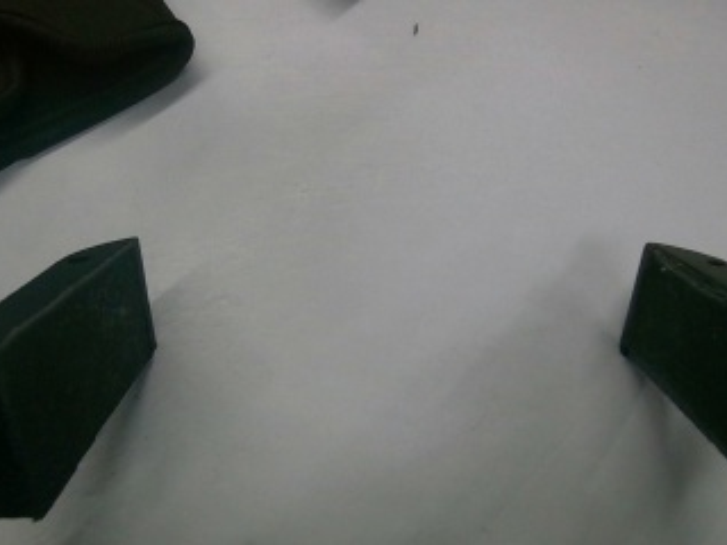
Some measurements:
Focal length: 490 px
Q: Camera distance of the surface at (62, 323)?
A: Around 6.4 centimeters.
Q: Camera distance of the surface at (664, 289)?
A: Around 7.7 centimeters.
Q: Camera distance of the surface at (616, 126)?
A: Around 12.2 centimeters.
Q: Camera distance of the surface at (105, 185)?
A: Around 11.1 centimeters.
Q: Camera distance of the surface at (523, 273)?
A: Around 10.5 centimeters.
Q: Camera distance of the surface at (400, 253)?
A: Around 10.6 centimeters.
